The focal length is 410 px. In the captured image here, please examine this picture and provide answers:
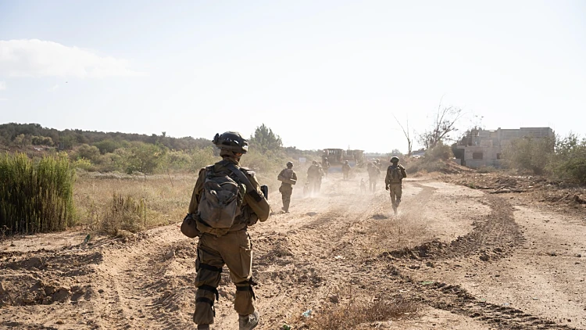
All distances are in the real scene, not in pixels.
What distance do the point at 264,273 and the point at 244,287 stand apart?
2.50 meters

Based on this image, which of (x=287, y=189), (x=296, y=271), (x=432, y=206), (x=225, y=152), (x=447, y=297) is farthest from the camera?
(x=432, y=206)

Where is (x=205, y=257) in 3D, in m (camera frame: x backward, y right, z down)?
(-3.88, -0.83, 0.87)

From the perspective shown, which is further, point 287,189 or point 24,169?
point 287,189

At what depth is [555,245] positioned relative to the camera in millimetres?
8789

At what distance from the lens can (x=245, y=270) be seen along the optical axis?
12.9 feet

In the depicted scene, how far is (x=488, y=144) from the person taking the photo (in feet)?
163

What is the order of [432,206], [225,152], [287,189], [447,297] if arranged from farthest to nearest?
[432,206]
[287,189]
[447,297]
[225,152]

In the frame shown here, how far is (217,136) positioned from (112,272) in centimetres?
352

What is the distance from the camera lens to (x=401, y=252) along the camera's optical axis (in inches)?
307

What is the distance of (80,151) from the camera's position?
128 ft

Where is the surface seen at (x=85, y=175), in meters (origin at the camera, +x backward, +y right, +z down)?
(-23.84, -12.01, 0.61)

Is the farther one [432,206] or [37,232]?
[432,206]

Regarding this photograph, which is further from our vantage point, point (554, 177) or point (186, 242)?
point (554, 177)

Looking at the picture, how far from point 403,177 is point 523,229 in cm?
394

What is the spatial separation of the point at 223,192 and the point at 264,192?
2.52 feet

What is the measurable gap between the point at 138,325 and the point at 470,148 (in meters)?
50.7

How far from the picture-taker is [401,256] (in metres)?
7.64

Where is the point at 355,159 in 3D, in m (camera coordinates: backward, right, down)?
(-45.72, 6.98, -0.65)

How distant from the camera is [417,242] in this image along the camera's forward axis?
888 cm

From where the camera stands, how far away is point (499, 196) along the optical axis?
19125 millimetres

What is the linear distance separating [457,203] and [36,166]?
48.4 feet

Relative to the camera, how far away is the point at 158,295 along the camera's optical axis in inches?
215
